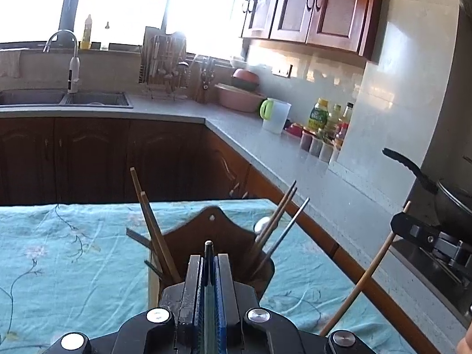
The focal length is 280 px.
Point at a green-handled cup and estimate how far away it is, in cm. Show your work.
Location: (275, 115)
Opposite edges: (259, 111), (286, 120)
Apparent span = √((286 − 259)² + (120 − 111)²) = 28 px
Real span ≈ 13.9 cm
Depth = focal length × real span / apparent span = 280 × 13.9 / 28 = 139.0 cm
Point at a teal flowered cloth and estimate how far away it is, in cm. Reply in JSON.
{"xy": [8, 270], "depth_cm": 36.1}
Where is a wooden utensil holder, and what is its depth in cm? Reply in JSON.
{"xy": [219, 232], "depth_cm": 34.4}
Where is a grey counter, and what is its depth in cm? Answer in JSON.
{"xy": [264, 140], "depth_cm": 115.8}
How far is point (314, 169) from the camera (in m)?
0.955
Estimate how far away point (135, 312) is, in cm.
37.1
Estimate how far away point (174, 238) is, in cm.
32.4
